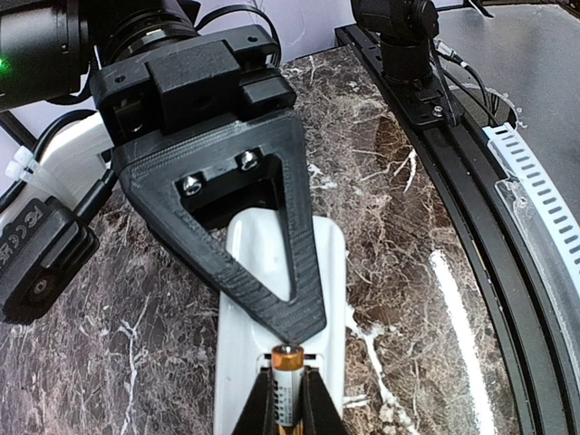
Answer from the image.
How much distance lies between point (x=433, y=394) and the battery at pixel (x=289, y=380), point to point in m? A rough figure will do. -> approx 0.17 m
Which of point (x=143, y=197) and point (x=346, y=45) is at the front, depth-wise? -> That would be point (x=143, y=197).
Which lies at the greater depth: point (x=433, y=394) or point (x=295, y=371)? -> It would be point (x=433, y=394).
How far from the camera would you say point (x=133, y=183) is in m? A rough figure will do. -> Looks like 0.09 m.
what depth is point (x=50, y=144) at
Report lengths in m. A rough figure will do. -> I'd estimate 0.09 m.
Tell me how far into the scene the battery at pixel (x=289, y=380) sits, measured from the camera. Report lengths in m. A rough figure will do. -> 0.09 m, roughly.
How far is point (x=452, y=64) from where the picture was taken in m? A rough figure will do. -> Maybe 0.35 m.
